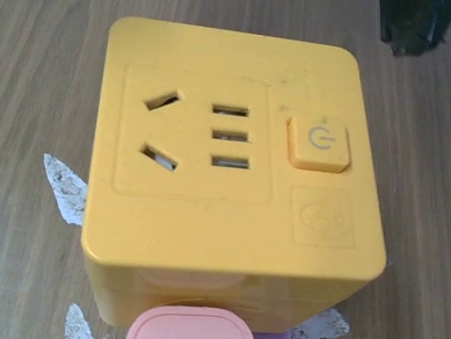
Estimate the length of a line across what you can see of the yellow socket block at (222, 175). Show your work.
Real size: about 5.7 cm
Opposite edges: (91, 170), (374, 182)
Size in pixels = sqrt((374 - 91)^2 + (182 - 170)^2) = 283 px
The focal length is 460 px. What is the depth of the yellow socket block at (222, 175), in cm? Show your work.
Depth = focal length * real size / size in pixels = 460 * 5.7 / 283 = 9.3 cm
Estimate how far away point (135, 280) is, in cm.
8.7
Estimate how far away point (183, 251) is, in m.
0.082
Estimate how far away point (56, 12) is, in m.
0.214
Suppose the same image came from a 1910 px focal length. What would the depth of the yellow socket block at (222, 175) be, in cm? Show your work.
Depth = focal length * real size / size in pixels = 1910 * 5.7 / 283 = 38.5 cm
